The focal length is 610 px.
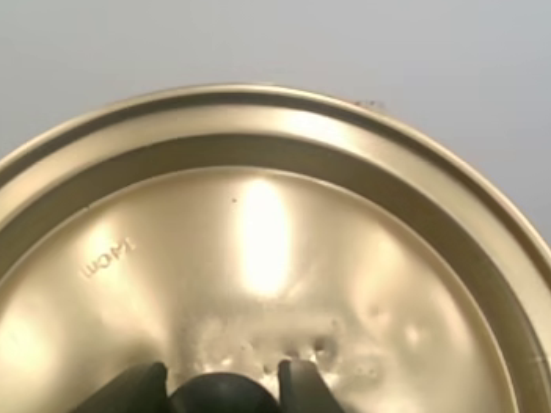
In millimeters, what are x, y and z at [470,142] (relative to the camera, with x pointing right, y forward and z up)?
(134, 419, 44)

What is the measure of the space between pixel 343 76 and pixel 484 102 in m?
0.100

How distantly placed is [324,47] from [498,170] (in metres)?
0.147

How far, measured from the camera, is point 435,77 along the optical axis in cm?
42.7

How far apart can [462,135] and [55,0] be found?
295mm

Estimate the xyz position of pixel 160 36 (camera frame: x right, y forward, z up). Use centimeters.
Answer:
(-7.8, 42.6, 11.6)

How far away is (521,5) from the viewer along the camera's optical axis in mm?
442

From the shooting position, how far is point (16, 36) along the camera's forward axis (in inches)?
16.64

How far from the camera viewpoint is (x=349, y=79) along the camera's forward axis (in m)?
0.424

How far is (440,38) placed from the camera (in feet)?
1.422

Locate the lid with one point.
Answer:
(247, 222)

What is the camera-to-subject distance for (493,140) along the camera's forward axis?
42.0 centimetres

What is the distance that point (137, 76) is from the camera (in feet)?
1.379

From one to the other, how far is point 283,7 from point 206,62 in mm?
67

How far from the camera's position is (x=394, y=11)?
43.6 centimetres
